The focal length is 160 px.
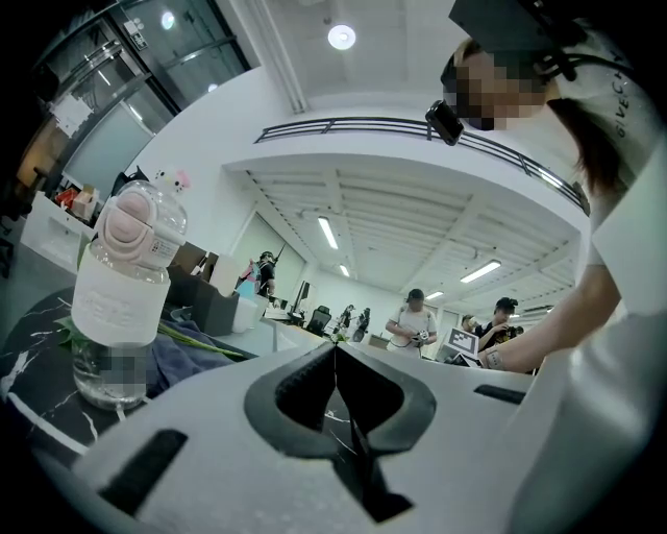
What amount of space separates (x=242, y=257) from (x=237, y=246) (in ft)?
1.135

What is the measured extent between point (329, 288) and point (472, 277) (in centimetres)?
466.5

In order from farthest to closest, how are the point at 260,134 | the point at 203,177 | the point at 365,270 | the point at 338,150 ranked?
the point at 365,270 → the point at 260,134 → the point at 203,177 → the point at 338,150

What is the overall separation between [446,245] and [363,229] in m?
1.695

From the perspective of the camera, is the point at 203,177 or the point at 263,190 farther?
the point at 263,190

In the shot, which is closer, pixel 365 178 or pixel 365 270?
pixel 365 178

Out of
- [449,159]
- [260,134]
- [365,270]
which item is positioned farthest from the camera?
[365,270]

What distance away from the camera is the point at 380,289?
18.682 feet

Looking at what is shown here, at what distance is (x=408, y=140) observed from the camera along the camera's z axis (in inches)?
53.55

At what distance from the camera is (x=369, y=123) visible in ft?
6.296

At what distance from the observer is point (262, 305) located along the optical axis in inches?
18.13

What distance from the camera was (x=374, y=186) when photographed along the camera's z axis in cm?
210.8

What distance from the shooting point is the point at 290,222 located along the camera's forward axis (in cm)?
428.8

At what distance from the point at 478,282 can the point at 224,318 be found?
479.2 cm

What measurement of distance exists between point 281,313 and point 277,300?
487mm

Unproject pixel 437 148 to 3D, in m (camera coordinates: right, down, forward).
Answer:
(1.087, -1.239, 1.248)

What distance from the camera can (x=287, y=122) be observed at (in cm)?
263.2

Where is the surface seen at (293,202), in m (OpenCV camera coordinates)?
(-0.887, -1.392, 3.260)

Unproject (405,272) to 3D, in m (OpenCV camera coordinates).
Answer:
(2.158, 0.197, 4.465)

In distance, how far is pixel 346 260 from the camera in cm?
529.9

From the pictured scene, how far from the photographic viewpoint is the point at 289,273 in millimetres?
5730

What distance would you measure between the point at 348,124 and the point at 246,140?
2.015 m

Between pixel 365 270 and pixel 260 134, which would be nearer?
pixel 260 134
